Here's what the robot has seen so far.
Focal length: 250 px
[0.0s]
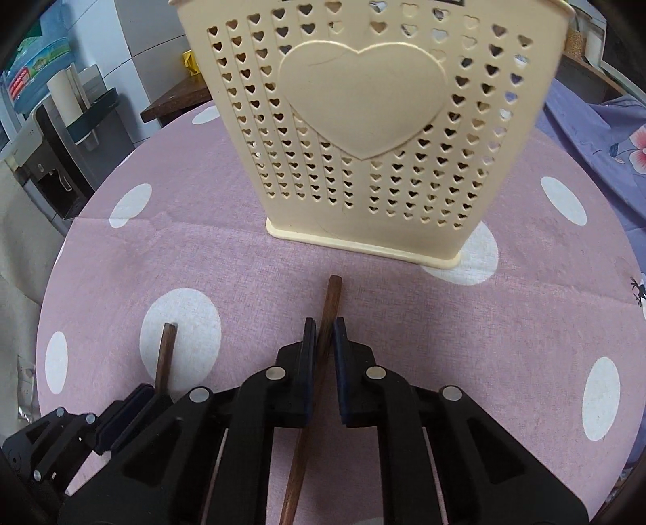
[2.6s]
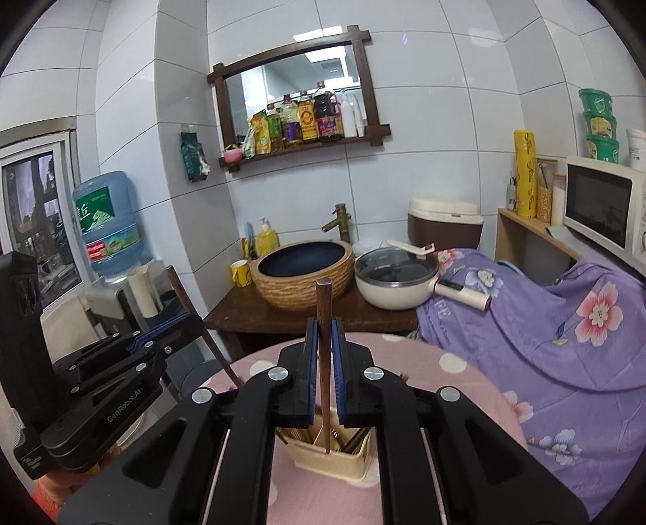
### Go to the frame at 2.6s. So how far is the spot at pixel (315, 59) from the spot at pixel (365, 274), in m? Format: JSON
{"value_m": 0.95}

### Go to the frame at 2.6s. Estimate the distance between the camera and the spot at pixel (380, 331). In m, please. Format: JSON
{"value_m": 0.72}

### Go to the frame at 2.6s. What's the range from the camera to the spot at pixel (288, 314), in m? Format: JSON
{"value_m": 0.85}

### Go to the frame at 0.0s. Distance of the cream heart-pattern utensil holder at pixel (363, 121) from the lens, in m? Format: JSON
{"value_m": 0.08}

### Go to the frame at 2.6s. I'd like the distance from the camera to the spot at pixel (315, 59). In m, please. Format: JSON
{"value_m": 0.84}

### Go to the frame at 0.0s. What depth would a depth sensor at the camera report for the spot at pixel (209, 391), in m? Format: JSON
{"value_m": 0.07}

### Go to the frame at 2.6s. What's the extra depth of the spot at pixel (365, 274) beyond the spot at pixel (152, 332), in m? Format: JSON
{"value_m": 0.62}

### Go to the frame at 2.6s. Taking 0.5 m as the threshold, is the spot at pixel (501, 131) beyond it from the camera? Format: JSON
{"value": true}

